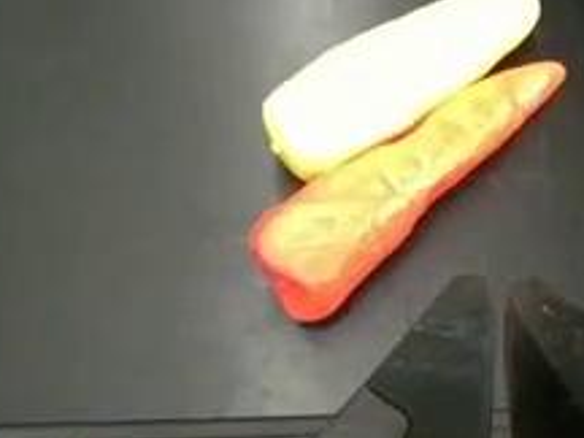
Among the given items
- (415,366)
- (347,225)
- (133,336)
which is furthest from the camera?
(133,336)

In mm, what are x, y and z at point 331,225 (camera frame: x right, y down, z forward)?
(14, 2, 297)

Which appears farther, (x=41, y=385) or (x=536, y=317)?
(x=41, y=385)

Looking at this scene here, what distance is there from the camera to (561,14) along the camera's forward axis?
0.359 meters

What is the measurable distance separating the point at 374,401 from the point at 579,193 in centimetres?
27.8

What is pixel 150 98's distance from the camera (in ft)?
1.195

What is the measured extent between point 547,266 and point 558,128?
5.8cm

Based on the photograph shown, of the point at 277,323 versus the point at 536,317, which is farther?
the point at 277,323

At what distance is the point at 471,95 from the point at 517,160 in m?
0.034

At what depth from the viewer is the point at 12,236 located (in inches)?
13.74

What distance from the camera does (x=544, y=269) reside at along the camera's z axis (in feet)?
1.051

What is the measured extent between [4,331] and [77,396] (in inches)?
1.45

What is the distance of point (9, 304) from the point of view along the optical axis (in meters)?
0.339

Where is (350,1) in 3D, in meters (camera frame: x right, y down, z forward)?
(0.025, -0.093, 0.372)

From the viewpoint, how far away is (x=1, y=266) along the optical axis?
34.5 cm

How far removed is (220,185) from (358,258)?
74 millimetres

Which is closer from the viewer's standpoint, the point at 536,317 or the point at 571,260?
the point at 536,317

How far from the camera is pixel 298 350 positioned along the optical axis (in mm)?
321

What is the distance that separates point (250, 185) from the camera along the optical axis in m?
0.346

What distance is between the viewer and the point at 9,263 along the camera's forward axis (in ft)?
1.132

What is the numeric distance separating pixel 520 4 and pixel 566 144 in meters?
0.058

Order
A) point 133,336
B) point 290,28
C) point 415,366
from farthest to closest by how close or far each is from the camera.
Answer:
point 290,28
point 133,336
point 415,366

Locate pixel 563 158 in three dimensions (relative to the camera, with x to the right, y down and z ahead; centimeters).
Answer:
(10.7, -2.4, 33.6)
